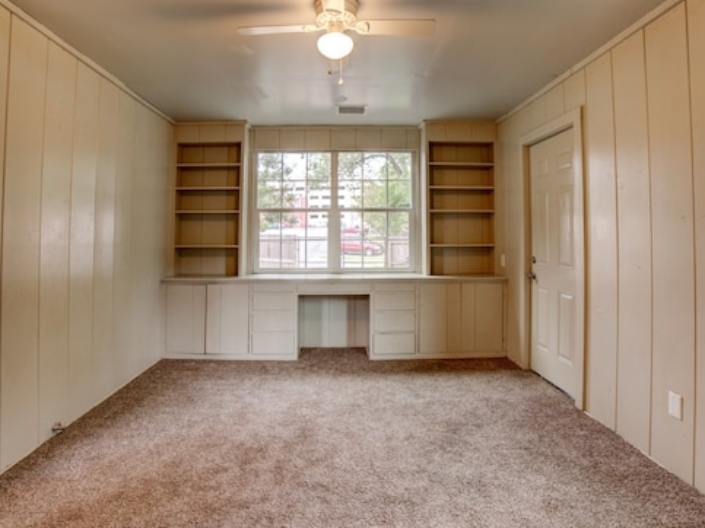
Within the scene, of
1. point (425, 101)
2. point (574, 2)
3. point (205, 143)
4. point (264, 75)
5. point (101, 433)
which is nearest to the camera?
point (574, 2)

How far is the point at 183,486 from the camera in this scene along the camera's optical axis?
1.95 m

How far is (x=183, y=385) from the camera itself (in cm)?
333

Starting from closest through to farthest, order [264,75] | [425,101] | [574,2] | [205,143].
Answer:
[574,2]
[264,75]
[425,101]
[205,143]

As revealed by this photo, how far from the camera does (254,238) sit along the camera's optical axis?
4.50 meters

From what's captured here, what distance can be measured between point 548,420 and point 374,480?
4.45 feet

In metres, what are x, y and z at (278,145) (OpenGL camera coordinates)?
(-0.82, 1.32, -4.42)

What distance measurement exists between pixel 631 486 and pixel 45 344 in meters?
3.25

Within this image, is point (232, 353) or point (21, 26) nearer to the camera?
point (21, 26)

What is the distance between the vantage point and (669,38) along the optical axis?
1.99 m

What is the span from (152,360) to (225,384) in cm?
96

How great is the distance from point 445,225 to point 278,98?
2.15 meters

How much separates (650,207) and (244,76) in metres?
2.84

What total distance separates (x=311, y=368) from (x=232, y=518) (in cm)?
210

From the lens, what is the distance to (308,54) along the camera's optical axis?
2.68m

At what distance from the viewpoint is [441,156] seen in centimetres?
434

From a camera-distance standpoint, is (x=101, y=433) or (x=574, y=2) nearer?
(x=574, y=2)

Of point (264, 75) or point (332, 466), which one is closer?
point (332, 466)

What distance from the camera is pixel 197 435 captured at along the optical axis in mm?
2481

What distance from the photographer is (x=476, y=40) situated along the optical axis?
96.0 inches

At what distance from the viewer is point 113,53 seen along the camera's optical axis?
8.77 ft

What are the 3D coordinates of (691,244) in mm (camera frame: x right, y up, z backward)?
(1638, 95, -1881)

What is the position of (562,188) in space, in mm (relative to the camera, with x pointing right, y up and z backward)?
(1663, 593, -3095)
